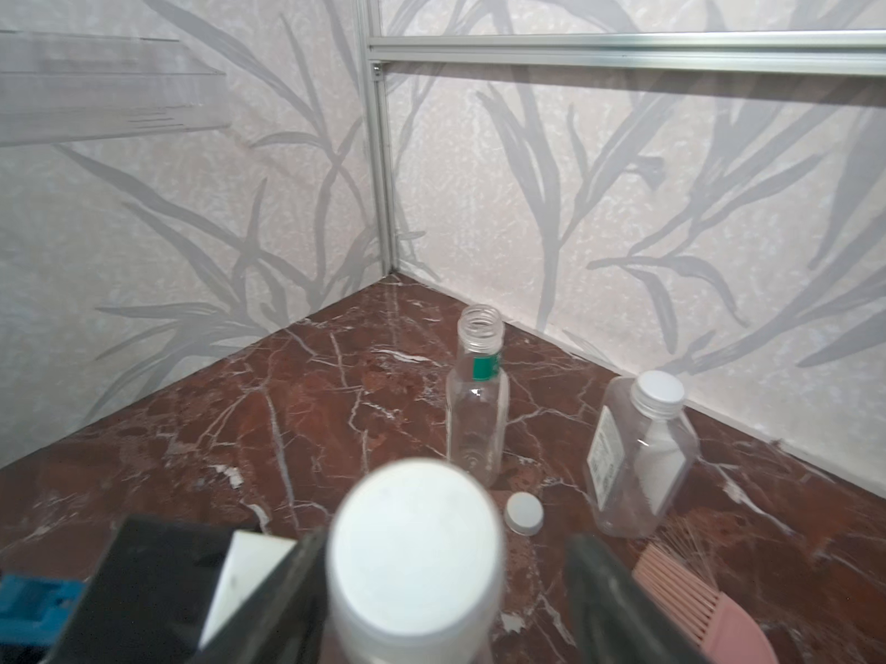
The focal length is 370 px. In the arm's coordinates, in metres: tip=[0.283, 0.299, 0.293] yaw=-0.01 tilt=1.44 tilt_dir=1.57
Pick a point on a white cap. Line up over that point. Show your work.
White cap: at (415, 552)
Where the gripper would land: (448, 548)
Gap right in the image ~ -0.007 m
Gap up in the image ~ -0.009 m
Image right, in the arm's axes = (cos(yaw), sin(yaw)) = (cos(-0.01), sin(-0.01)) = (1.000, -0.010)
Image up, in the arm's axes = (-sin(yaw), cos(yaw)) = (0.010, 1.000)
Move = gap right * image right + gap up * image up = -0.007 * (1.000, -0.010) + (-0.009) * (0.010, 1.000) = (-0.007, -0.009) m
New position = tip + move = (0.283, 0.299) + (-0.007, -0.009) = (0.276, 0.290) m
Distance to move = sqrt((-0.007)**2 + (-0.009)**2) = 0.011 m
Lined up already (within 0.02 m)? 0.011 < 0.02, so yes
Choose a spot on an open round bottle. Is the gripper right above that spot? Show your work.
Open round bottle: at (476, 403)
Where the gripper would land: (448, 548)
Gap right in the image ~ 0.024 m
Gap up in the image ~ 0.215 m
Image right, in the arm's axes = (cos(yaw), sin(yaw)) = (cos(-0.01), sin(-0.01)) = (1.000, -0.010)
Image up, in the arm's axes = (-sin(yaw), cos(yaw)) = (0.010, 1.000)
Move = gap right * image right + gap up * image up = 0.024 * (1.000, -0.010) + 0.215 * (0.010, 1.000) = (0.026, 0.215) m
New position = tip + move = (0.283, 0.299) + (0.026, 0.215) = (0.309, 0.514) m
Distance to move = sqrt(0.026**2 + 0.215**2) = 0.217 m
Lined up (within 0.02 m)? 0.217 >= 0.02, so no
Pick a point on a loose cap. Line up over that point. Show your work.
Loose cap: at (523, 513)
Where the gripper would land: (448, 548)
Gap right in the image ~ 0.075 m
Gap up in the image ~ 0.179 m
Image right, in the arm's axes = (cos(yaw), sin(yaw)) = (cos(-0.01), sin(-0.01)) = (1.000, -0.010)
Image up, in the arm's axes = (-sin(yaw), cos(yaw)) = (0.010, 1.000)
Move = gap right * image right + gap up * image up = 0.075 * (1.000, -0.010) + 0.179 * (0.010, 1.000) = (0.077, 0.178) m
New position = tip + move = (0.283, 0.299) + (0.077, 0.178) = (0.360, 0.477) m
Distance to move = sqrt(0.077**2 + 0.178**2) = 0.194 m
Lined up already (within 0.02 m)? 0.194 >= 0.02, so no
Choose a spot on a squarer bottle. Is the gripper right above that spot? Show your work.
Squarer bottle: at (639, 454)
Where the gripper would land: (448, 548)
Gap right in the image ~ 0.161 m
Gap up in the image ~ 0.163 m
Image right, in the arm's axes = (cos(yaw), sin(yaw)) = (cos(-0.01), sin(-0.01)) = (1.000, -0.010)
Image up, in the arm's axes = (-sin(yaw), cos(yaw)) = (0.010, 1.000)
Move = gap right * image right + gap up * image up = 0.161 * (1.000, -0.010) + 0.163 * (0.010, 1.000) = (0.163, 0.161) m
New position = tip + move = (0.283, 0.299) + (0.163, 0.161) = (0.446, 0.460) m
Distance to move = sqrt(0.163**2 + 0.161**2) = 0.229 m
Lined up (within 0.02 m)? 0.229 >= 0.02, so no
